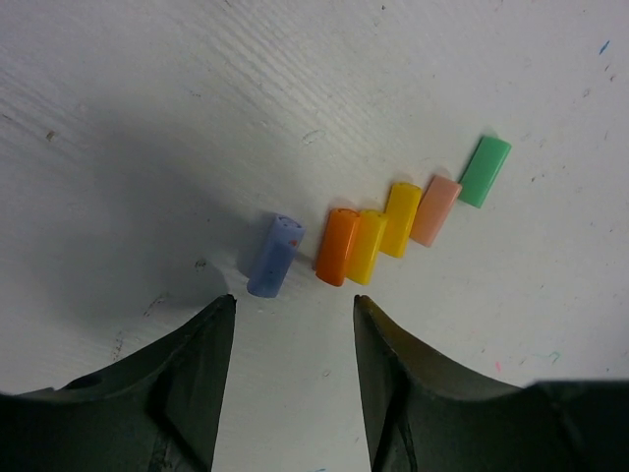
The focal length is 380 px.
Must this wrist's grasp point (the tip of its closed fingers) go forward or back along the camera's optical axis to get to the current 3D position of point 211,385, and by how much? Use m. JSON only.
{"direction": "back", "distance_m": 0.040}

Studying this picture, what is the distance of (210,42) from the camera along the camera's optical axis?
113 millimetres

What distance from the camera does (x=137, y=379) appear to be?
0.246ft

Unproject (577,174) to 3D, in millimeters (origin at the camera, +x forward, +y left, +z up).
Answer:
(203, -138, 35)

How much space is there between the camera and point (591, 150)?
20.0cm

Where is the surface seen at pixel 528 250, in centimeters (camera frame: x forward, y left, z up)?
(21.5, -11.7, -0.6)

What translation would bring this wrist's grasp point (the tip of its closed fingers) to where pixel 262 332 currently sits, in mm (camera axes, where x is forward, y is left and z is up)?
(19, 17, -16)

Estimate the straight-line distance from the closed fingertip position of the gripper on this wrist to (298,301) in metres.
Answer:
0.019

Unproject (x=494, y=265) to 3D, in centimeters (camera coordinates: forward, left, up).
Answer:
(20.9, -9.5, -1.4)

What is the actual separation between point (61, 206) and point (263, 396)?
12.1cm

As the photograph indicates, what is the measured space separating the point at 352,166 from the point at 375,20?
51 mm

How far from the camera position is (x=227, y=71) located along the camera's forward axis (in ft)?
0.386

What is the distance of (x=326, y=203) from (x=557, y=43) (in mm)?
121

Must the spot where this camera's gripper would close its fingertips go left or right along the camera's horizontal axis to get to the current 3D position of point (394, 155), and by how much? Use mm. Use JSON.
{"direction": "right", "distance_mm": 38}

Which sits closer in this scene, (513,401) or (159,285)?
(513,401)

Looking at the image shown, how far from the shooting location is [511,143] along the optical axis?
175mm

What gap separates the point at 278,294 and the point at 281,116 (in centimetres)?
7.2

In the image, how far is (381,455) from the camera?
94 mm

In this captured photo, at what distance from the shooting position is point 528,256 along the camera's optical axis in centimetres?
21.7

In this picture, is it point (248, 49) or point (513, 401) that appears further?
point (248, 49)

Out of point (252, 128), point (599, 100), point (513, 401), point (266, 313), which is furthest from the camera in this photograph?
point (599, 100)

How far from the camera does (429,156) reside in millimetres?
161

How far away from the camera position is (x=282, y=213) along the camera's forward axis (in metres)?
0.146

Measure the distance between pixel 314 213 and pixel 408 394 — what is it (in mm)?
92

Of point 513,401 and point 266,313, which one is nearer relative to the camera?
point 513,401

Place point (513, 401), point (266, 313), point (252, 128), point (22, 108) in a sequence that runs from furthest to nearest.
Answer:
point (266, 313), point (252, 128), point (22, 108), point (513, 401)

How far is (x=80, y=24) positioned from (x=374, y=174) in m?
0.106
